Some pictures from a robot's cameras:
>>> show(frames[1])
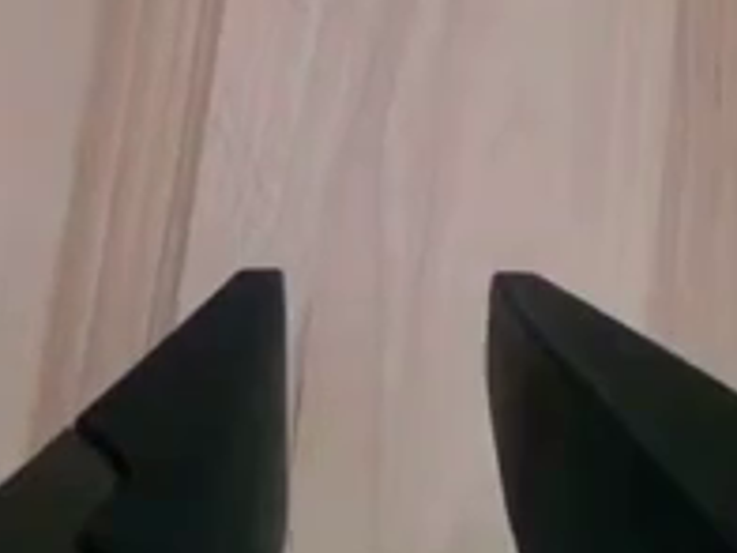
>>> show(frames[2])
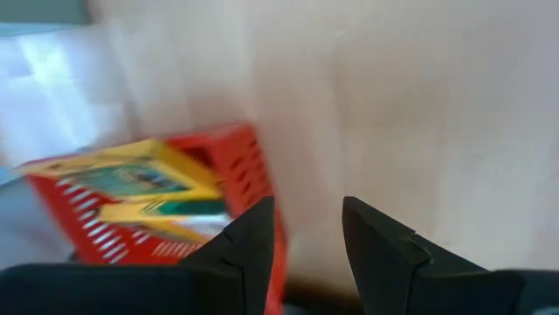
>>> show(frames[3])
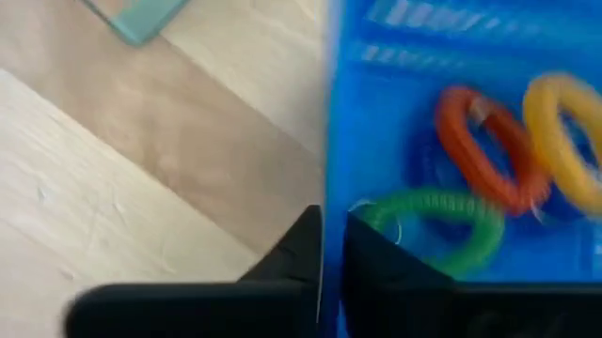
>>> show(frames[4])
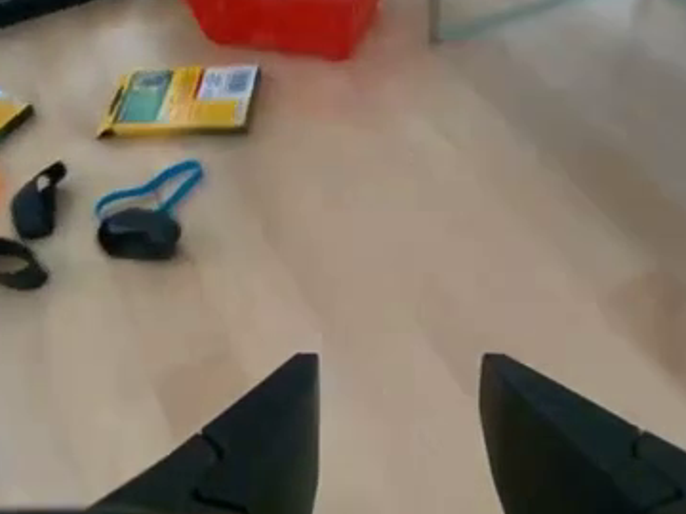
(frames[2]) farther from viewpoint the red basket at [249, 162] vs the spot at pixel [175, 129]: the spot at pixel [175, 129]
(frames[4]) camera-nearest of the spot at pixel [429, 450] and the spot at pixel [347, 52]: the spot at pixel [429, 450]
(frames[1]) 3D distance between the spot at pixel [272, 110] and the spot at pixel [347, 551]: 8.7 centimeters
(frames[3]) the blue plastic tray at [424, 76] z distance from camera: 13.2 centimeters
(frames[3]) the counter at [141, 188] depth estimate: 12.2 centimeters
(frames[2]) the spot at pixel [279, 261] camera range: 18.5 centimeters
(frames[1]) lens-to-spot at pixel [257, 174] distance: 24.2 centimeters
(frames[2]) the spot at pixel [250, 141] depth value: 16.1 centimeters
